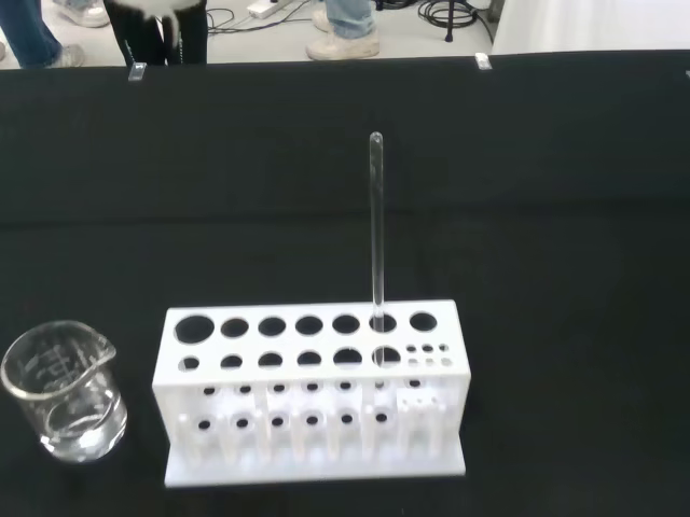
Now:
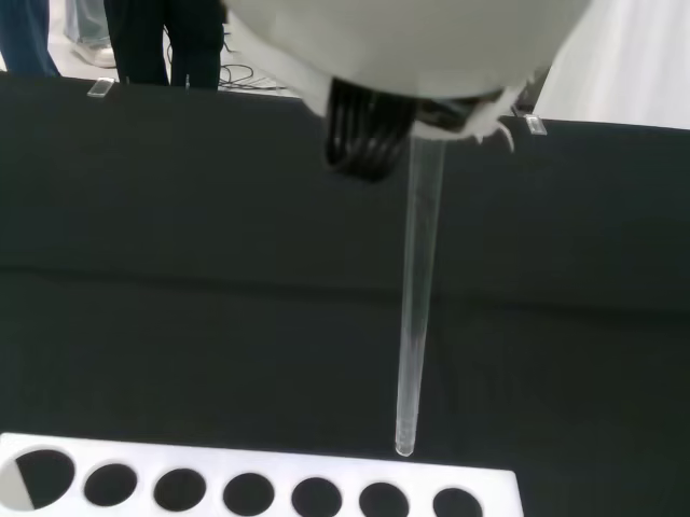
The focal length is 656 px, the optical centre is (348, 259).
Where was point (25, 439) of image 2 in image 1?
[183, 311]
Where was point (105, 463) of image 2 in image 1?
[229, 318]
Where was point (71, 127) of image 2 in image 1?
[124, 110]
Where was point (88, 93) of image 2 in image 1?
[128, 79]
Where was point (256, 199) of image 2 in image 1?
[274, 151]
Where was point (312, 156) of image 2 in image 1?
[310, 111]
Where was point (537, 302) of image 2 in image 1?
[482, 203]
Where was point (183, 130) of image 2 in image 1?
[208, 102]
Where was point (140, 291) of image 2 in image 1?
[207, 227]
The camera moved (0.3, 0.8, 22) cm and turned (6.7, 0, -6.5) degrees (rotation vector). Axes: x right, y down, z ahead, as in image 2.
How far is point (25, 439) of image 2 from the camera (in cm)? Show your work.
Match in image 1: (183, 311)
Lens distortion: small
Corrected for the turn = (183, 311) rotated by (-6.7, 0, 6.5) degrees = (171, 370)
Disparity in x = 171 - 25 = 146 px
Pixels from centre = 171 - 348 = -177 px
Depth = (focal length * move right - pixels from centre * move ahead) / disparity = (656 * 0.3 - (-177) * 22) / 146 = (196.8 - (-3894)) / 146 = 4090.8 / 146 = 28.0 cm
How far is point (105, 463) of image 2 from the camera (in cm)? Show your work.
Match in image 1: (229, 318)
Lens distortion: small
Corrected for the turn = (229, 318) rotated by (-6.7, 0, 6.5) degrees = (217, 382)
Disparity in x = 217 - 105 = 112 px
Pixels from centre = 217 - 348 = -131 px
Depth = (focal length * move right - pixels from centre * move ahead) / disparity = (656 * 0.3 - (-131) * 22) / 112 = (196.8 - (-2882)) / 112 = 3078.8 / 112 = 27.5 cm
